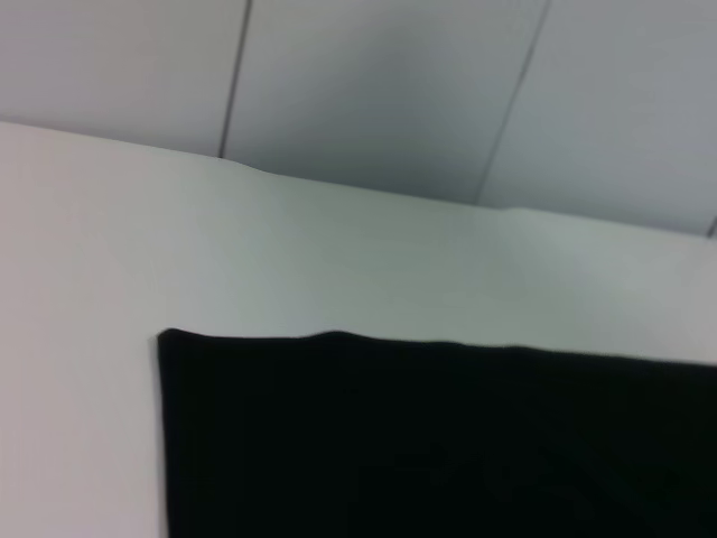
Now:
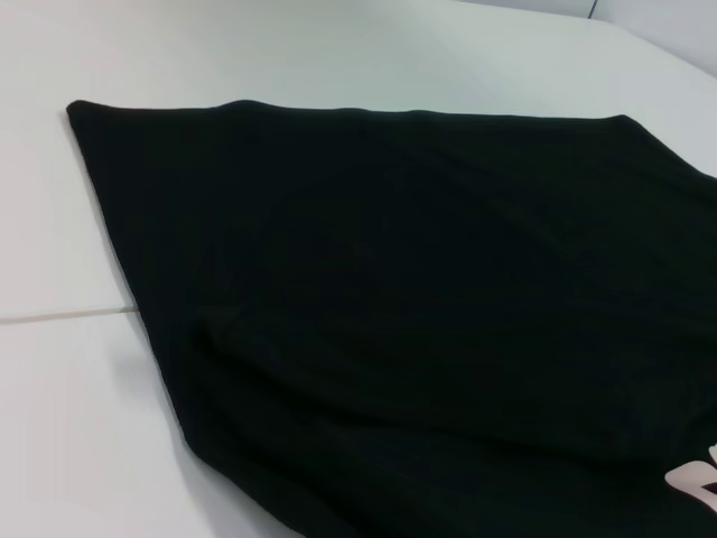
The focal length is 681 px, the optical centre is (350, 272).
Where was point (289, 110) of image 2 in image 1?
[380, 342]
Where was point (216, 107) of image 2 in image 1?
[306, 337]
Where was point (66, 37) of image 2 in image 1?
[175, 252]
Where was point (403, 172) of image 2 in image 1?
[498, 427]
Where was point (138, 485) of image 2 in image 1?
out of view
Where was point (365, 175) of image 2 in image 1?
[454, 430]
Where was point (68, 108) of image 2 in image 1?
[160, 336]
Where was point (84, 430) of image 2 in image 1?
out of view
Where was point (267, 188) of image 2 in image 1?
[345, 444]
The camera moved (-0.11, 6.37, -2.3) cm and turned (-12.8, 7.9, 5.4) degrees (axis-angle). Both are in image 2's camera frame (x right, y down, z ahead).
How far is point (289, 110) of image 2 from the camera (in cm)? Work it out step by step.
Same point in image 1: (380, 342)
Lens distortion: small
Corrected for the turn = (380, 342) rotated by (12.8, -7.9, -5.4) degrees = (285, 190)
Shift in y = 190 - 110 = 80 px
Pixels from centre = 190 - 272 = -82 px
Depth = (focal length * move down - pixels from centre * move ahead) / shift = (681 * 6.37 - (-82) * (-2.3)) / 80 = (4337.97 - 188.6) / 80 = 4149.37 / 80 = 51.9 cm
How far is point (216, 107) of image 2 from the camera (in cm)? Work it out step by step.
Same point in image 1: (306, 337)
Lens distortion: small
Corrected for the turn = (306, 337) rotated by (12.8, -7.9, -5.4) degrees = (209, 192)
Shift in y = 192 - 107 = 85 px
Pixels from centre = 192 - 272 = -80 px
Depth = (focal length * move down - pixels from centre * move ahead) / shift = (681 * 6.37 - (-80) * (-2.3)) / 85 = (4337.97 - 184) / 85 = 4153.97 / 85 = 48.9 cm
